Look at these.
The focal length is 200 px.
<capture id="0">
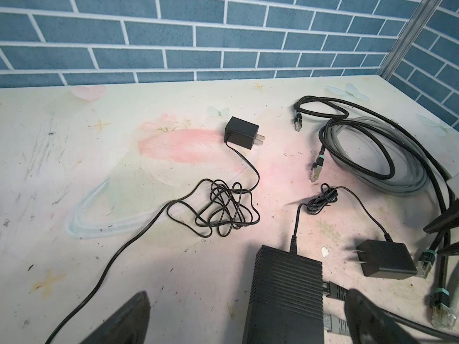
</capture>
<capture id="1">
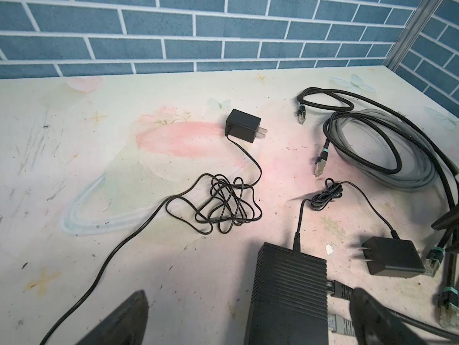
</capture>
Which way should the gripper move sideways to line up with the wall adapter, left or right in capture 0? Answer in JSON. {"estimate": "right"}
